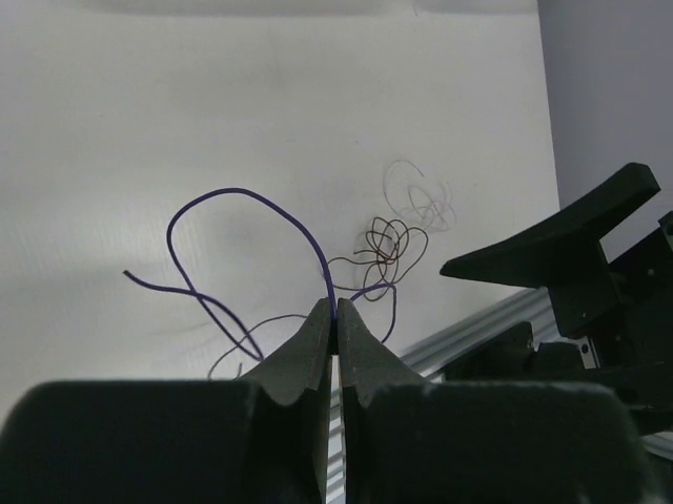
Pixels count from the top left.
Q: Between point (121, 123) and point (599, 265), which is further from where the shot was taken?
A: Point (121, 123) is the more distant one.
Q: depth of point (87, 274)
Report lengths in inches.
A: Maybe 13.1 inches.
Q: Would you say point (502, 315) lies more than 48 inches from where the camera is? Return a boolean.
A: false
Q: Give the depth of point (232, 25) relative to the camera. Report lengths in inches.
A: Approximately 15.3 inches.
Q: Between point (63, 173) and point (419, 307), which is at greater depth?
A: Point (419, 307) is the more distant one.
